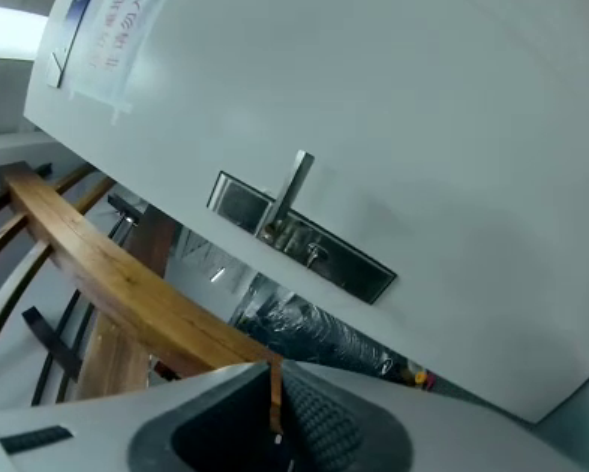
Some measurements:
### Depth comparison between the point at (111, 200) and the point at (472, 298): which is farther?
point at (111, 200)

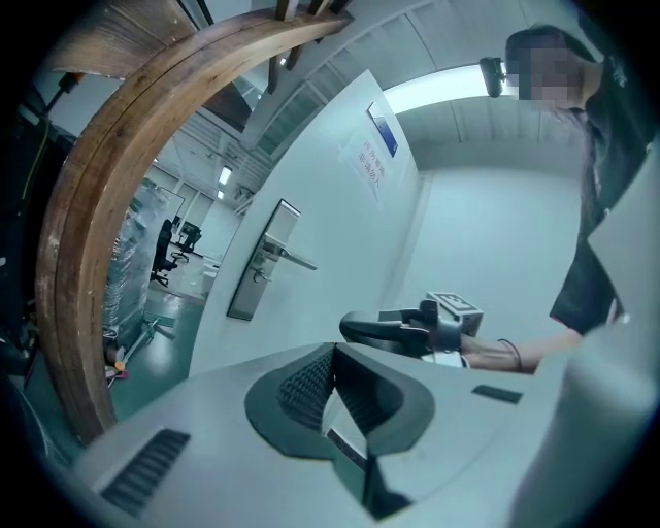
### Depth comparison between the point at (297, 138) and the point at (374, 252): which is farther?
point at (374, 252)

